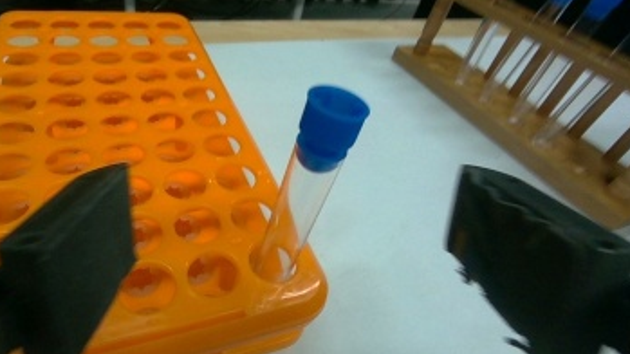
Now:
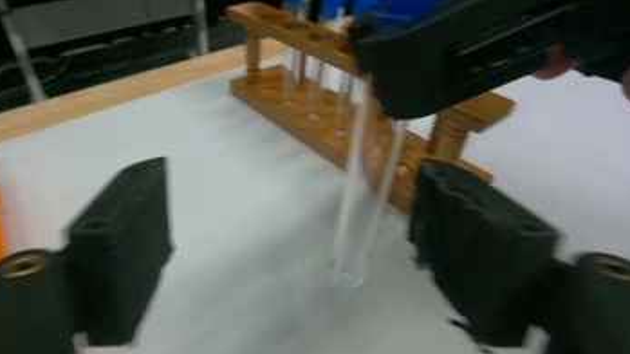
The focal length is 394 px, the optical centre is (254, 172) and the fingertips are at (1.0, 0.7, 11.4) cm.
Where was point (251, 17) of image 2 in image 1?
out of view
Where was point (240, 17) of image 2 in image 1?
out of view
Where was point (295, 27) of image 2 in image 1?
[502, 7]
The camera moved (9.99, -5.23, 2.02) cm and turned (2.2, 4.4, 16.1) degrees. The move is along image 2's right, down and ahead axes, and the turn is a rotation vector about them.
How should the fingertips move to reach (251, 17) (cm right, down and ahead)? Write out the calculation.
In image 1: out of view, so can't triangulate
Depth ≈ 33.3 cm
Right of the camera = (x - centre x) × depth / focal length = (251 - 254) × 33.3 / 394 = -0.3 cm
Down from the camera = (y - centre y) × depth / focal length = (17 - 172) × 33.3 / 394 = -13.1 cm
From the fingertips = (right, down, depth) - fingertips = (-0.3, -13.1, 33.3) - (1.0, 0.7, 11.4) = (-1.3, -13.8, 21.9) cm
Between the fingers? no
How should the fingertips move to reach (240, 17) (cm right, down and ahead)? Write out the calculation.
In image 1: out of view, so can't triangulate
Depth ≈ 34.1 cm
Right of the camera = (x - centre x) × depth / focal length = (240 - 254) × 34.1 / 394 = -1.2 cm
Down from the camera = (y - centre y) × depth / focal length = (17 - 172) × 34.1 / 394 = -13.4 cm
From the fingertips = (right, down, depth) - fingertips = (-1.2, -13.4, 34.1) - (1.0, 0.7, 11.4) = (-2.2, -14.1, 22.7) cm
Between the fingers? no
